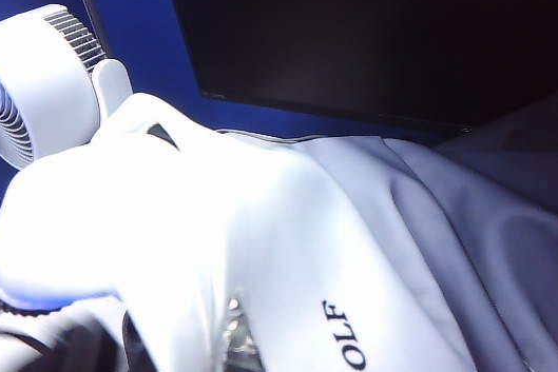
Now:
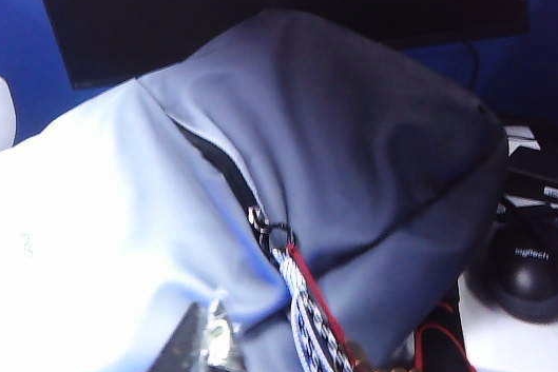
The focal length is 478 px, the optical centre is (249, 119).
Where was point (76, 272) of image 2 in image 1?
out of view
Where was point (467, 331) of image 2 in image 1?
out of view
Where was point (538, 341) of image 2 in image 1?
out of view
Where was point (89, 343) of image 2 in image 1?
out of view
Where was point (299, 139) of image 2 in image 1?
out of view
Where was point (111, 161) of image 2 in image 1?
out of view
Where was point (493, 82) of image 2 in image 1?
out of view
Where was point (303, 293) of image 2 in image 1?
out of view
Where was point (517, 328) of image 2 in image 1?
out of view
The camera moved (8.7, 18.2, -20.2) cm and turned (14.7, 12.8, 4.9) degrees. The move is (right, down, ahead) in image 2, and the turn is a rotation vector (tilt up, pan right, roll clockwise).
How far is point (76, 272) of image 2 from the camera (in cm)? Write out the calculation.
Same point in image 1: out of view, so can't triangulate
Estimated depth ≈ 32.4 cm
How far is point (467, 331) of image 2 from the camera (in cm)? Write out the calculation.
Same point in image 1: out of view, so can't triangulate
Estimated depth ≈ 31.0 cm
